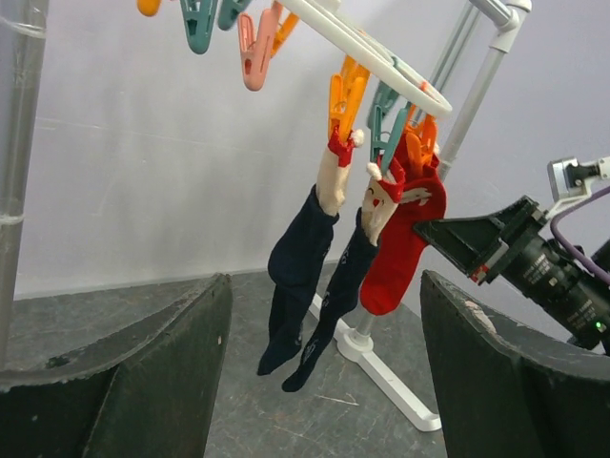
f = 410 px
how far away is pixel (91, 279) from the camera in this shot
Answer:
~63.1 cm
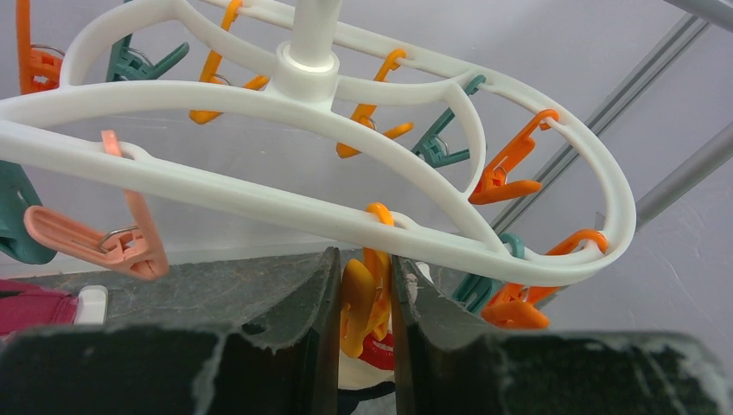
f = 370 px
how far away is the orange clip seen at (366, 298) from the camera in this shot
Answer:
~12.2 cm
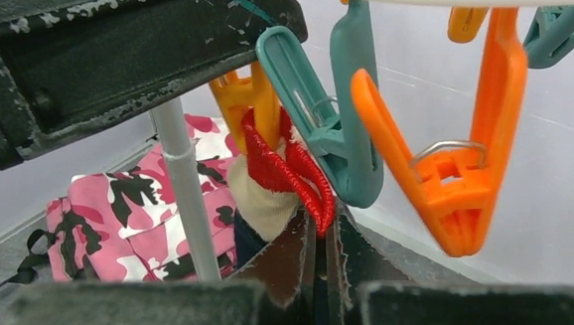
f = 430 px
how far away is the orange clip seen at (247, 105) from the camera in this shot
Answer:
~14.4 cm
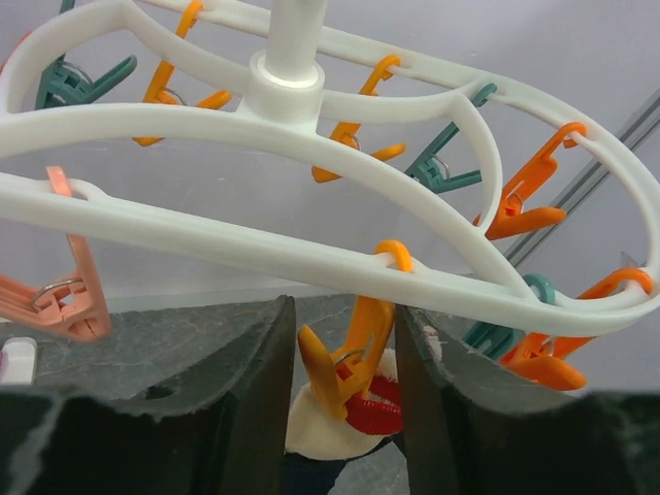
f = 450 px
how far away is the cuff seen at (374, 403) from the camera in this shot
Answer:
~15.5 cm
